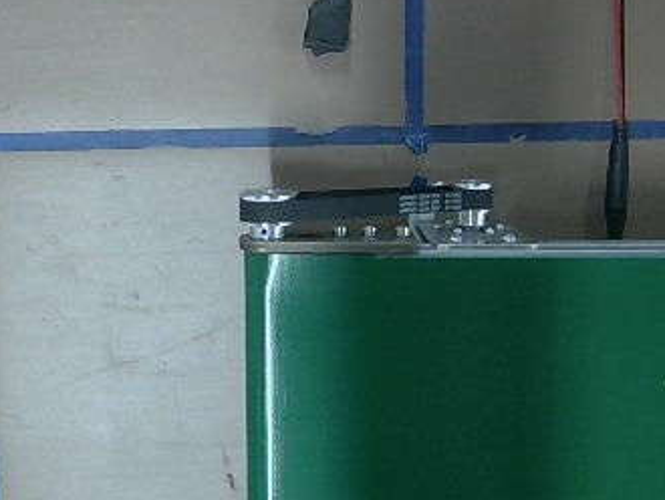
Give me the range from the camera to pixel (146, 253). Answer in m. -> That's 0.500 m.
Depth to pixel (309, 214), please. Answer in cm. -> Roughly 43.1 cm.
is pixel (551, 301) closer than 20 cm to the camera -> no
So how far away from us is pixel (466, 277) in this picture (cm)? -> About 43.6 cm.
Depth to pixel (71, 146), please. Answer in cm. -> About 48.6 cm.
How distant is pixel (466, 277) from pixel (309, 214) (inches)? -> It's about 3.1 in.
